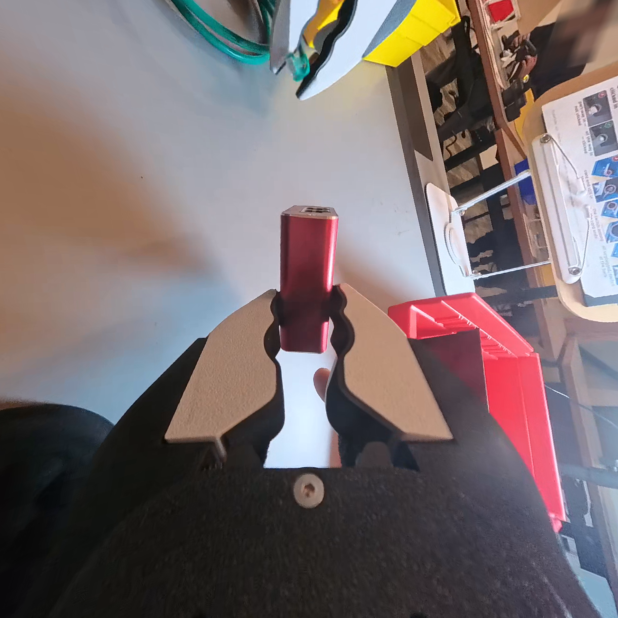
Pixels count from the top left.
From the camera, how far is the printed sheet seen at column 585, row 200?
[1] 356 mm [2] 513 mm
1
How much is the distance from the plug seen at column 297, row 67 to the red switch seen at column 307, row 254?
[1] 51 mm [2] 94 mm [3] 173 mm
3
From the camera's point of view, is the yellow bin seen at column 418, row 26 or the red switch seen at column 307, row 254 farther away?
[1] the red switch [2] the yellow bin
2
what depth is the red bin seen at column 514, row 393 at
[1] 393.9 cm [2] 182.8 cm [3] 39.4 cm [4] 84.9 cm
3
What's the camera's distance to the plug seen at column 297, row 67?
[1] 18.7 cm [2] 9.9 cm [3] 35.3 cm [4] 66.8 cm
1
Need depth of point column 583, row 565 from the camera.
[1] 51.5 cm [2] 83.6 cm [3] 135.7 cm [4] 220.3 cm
3
